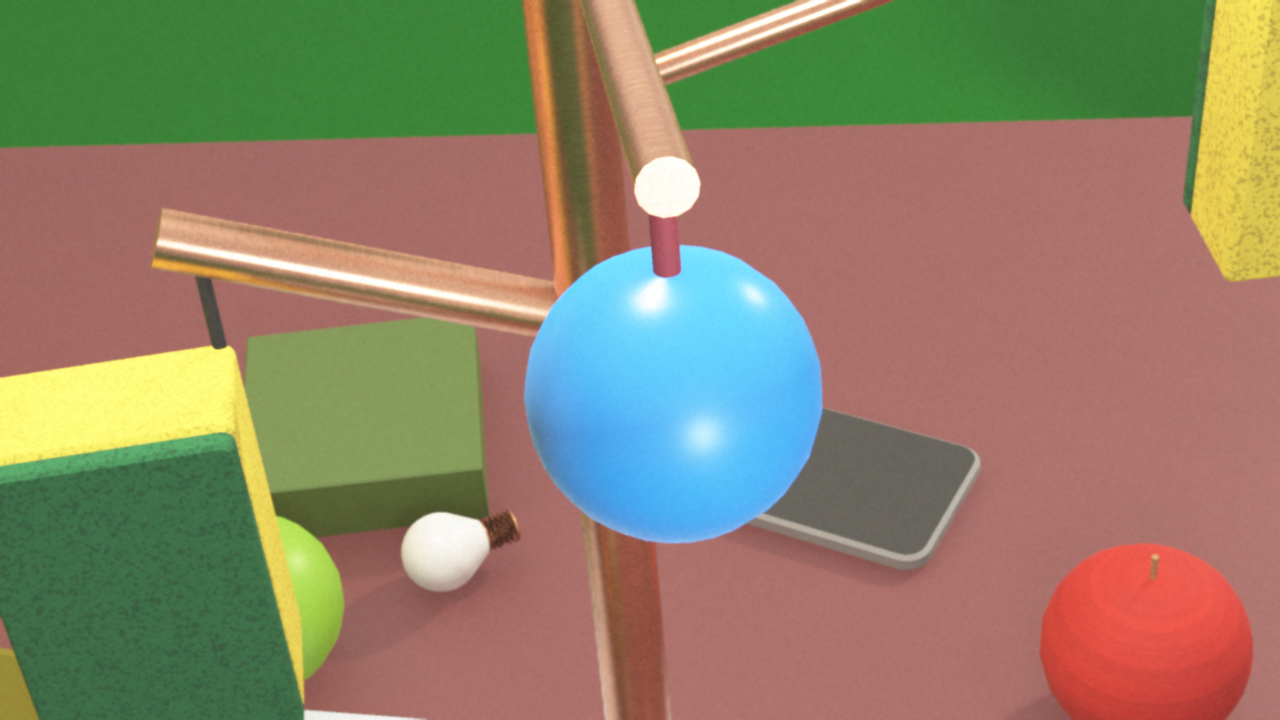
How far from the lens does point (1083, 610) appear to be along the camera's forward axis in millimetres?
759

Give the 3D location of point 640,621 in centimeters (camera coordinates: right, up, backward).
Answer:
(0.0, -6.8, -56.1)

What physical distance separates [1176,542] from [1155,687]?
13.7 cm

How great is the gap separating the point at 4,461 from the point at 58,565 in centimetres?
2.8

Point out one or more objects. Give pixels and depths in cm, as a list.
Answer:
- box [370,424]: 91.6 cm
- ball [673,395]: 26.9 cm

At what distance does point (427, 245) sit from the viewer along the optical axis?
1.065m

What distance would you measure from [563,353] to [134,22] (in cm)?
303.7

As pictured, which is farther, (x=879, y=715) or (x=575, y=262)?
(x=879, y=715)

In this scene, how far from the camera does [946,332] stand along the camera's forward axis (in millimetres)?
984

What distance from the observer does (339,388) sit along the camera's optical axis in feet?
3.071

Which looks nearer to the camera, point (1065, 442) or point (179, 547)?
point (179, 547)

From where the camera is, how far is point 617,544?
542 millimetres

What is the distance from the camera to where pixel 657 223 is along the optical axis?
0.887ft

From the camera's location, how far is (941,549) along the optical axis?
87.4 cm

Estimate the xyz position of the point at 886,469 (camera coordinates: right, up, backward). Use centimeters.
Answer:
(10.3, -4.6, -90.2)

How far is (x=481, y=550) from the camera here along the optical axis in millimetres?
866

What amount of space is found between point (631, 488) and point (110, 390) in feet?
0.809

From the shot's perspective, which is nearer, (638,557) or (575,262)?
(575,262)
